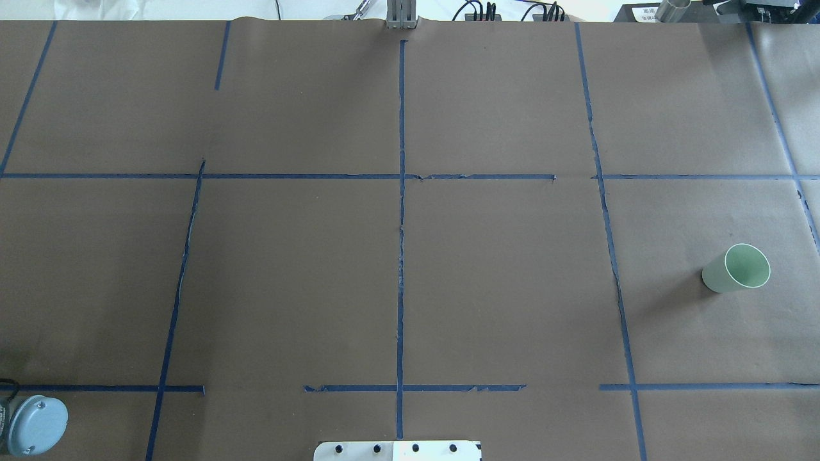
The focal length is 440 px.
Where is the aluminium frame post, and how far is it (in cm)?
(401, 14), 98.9 cm
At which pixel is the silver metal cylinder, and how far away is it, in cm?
(668, 11), 107.6 cm
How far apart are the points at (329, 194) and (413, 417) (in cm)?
44.5
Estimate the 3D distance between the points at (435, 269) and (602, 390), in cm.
35.3
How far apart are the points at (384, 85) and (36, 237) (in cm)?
74.9
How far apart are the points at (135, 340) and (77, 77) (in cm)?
61.8
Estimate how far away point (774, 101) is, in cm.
97.4
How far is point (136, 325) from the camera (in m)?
0.79
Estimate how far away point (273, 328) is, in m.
0.79
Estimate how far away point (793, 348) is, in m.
0.79
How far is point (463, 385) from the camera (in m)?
0.76
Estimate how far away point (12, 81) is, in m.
0.97
